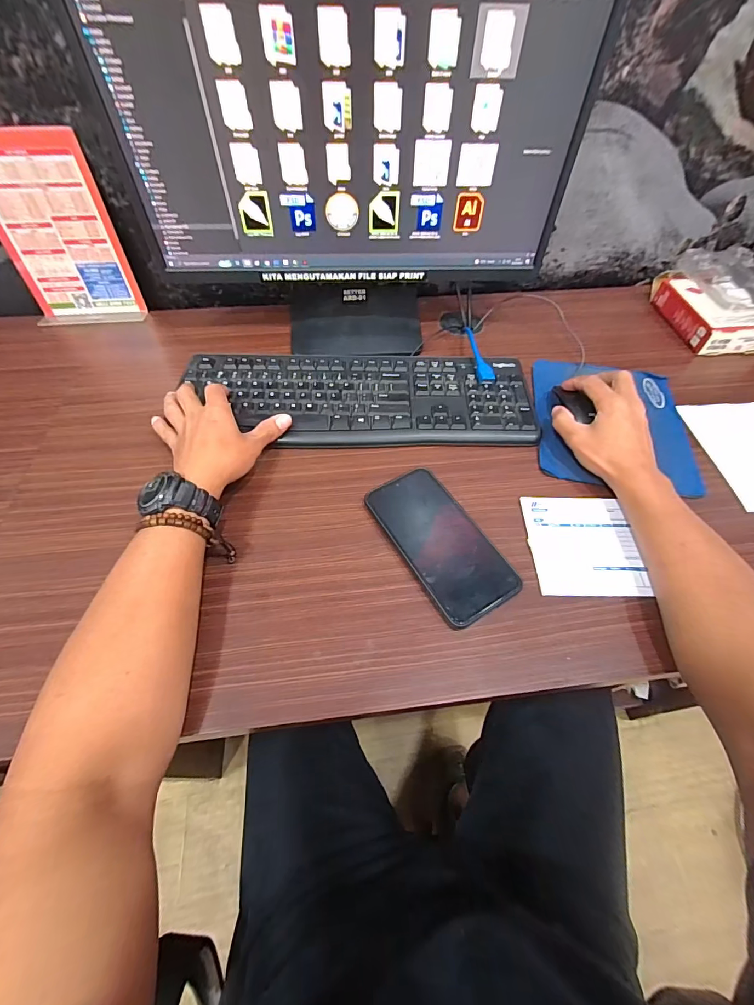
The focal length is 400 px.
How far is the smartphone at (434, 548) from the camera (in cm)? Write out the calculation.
Edge pixels: (397, 477), (490, 611)
Real size across the view ≈ 15.8 cm
Size in the image = sqrt((490 - 397)^2 + (611 - 477)^2) = 163 px
Distance = focal length * real size / size in the image = 400 * 15.8 / 163 = 38.8 cm
